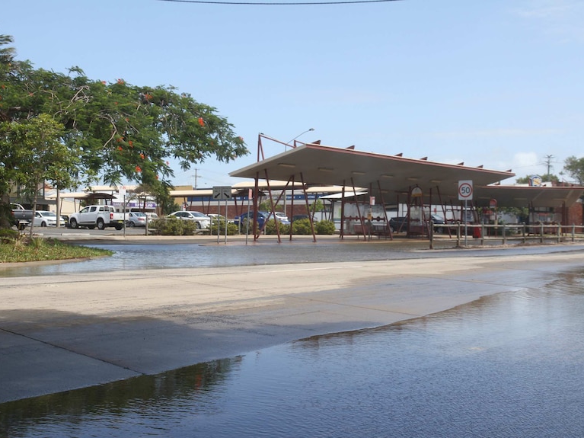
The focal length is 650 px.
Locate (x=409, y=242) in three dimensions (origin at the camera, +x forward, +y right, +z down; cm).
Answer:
(3644, 657, 132)

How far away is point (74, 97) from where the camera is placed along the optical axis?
79.7ft

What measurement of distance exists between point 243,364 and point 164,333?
1.74 m

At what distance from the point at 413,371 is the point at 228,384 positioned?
1.87 metres

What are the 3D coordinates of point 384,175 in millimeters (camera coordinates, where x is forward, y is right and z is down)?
(38585, 5510, -2575)

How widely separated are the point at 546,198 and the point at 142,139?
38.0 meters

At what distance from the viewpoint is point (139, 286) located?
1237 cm

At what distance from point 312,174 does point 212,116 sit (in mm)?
8037

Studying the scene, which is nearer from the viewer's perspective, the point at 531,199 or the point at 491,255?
the point at 491,255

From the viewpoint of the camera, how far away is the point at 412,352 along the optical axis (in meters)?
7.26

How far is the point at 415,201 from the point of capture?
45.8 metres

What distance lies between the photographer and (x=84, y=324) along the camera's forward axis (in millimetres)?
8360

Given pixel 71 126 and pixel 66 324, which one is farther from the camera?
pixel 71 126

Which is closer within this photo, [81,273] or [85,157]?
[81,273]

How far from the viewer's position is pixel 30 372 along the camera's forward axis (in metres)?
5.97

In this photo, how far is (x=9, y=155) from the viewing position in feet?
63.0

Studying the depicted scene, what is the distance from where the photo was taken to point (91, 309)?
947cm

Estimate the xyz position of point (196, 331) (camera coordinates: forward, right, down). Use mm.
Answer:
(8116, -1193, 1412)

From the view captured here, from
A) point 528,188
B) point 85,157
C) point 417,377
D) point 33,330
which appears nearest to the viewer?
point 417,377

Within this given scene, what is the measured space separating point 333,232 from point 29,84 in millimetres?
28386

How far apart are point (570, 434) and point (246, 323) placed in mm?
4864

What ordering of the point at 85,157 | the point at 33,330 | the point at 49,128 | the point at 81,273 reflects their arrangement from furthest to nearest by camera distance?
the point at 85,157 → the point at 49,128 → the point at 81,273 → the point at 33,330

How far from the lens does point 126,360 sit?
656 centimetres
